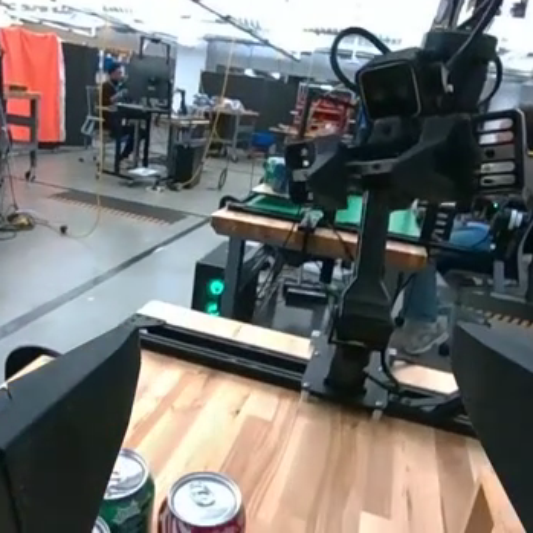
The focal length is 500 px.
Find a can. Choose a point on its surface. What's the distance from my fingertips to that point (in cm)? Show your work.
Where the fingertips would meet: pixel (300, 348), depth ≈ 11.0 cm
Can: pixel (202, 509), depth ≈ 36.0 cm
Ahead = object depth - fingertip depth = 36.0 - 11.0 = 25.0 cm
Right of the fingertips ≈ -4.9 cm
Down from the fingertips ≈ 16.2 cm
Straight-line distance = √(ahead² + right² + down²) = √(25.0² + (-4.9)² + 16.2²) = 30.2 cm
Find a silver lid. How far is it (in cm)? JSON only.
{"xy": [127, 478], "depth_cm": 37.4}
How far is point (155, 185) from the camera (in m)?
5.911
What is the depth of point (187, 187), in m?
5.944
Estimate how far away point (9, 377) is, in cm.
67.9
